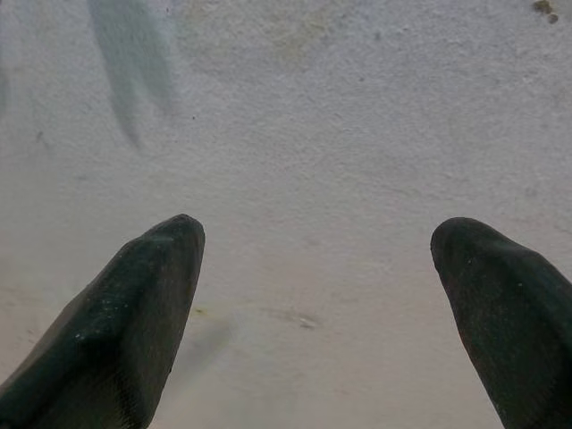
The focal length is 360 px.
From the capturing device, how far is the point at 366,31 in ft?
0.451

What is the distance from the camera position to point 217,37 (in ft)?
0.508

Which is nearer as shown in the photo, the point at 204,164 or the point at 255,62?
the point at 255,62

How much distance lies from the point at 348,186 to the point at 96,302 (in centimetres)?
13.3

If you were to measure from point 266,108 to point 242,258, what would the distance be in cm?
9.8

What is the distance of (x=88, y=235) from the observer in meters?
0.253

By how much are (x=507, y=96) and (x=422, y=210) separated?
59 millimetres

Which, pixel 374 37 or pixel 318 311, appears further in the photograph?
pixel 318 311

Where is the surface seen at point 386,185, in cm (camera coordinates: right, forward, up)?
(4.8, 17.0, 1.3)

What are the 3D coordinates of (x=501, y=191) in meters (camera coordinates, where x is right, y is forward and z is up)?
(0.095, 0.156, 0.009)

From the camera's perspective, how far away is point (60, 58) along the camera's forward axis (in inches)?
7.13

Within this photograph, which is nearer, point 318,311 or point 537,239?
point 537,239

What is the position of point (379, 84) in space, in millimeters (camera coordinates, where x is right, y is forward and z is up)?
(39, 146, 52)

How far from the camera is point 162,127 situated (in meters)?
0.187

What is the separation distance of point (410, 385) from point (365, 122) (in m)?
0.185

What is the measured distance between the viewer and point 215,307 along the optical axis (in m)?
0.259

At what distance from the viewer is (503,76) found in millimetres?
132

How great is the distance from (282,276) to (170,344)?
148 mm

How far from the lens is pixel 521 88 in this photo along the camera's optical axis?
133 millimetres

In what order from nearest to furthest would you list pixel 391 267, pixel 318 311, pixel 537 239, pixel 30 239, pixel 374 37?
pixel 374 37 < pixel 537 239 < pixel 391 267 < pixel 318 311 < pixel 30 239

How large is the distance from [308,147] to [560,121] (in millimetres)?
99

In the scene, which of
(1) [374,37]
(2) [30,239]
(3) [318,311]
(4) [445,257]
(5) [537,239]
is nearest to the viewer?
(4) [445,257]

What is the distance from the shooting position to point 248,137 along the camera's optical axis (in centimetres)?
17.6
